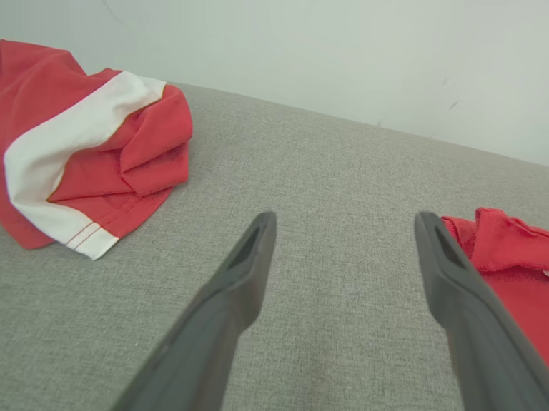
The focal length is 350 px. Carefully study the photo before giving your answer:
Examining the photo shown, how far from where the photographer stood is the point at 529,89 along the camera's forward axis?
0.499 m

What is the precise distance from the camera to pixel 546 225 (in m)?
0.276

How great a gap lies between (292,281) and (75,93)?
0.582ft

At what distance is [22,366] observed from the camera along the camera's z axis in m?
0.175

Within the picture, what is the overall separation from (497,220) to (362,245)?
0.093m

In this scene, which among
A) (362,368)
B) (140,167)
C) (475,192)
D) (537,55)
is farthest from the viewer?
(537,55)

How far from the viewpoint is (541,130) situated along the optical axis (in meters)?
0.536

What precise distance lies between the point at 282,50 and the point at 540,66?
41.3 cm

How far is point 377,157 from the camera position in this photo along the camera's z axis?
0.332 meters

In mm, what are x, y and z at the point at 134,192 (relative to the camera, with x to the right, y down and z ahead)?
(-87, -9, 241)

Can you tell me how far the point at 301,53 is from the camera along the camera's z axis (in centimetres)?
53.2

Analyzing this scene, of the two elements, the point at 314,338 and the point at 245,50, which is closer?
the point at 314,338

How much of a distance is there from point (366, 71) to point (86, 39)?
43.4cm

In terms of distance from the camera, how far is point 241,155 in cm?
30.4

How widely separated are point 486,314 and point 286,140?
0.284 meters

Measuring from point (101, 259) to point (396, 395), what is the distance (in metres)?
0.174

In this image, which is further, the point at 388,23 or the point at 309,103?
the point at 309,103

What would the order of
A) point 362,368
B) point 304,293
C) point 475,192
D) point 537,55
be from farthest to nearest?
point 537,55 → point 475,192 → point 304,293 → point 362,368

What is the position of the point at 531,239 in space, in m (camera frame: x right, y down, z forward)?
(0.178, 0.025, 0.217)

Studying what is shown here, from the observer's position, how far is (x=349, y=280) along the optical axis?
213 mm

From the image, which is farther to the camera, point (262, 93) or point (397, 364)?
point (262, 93)

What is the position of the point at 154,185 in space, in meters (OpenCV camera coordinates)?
(-0.077, -0.013, 0.245)

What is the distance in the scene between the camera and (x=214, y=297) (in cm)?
7.8
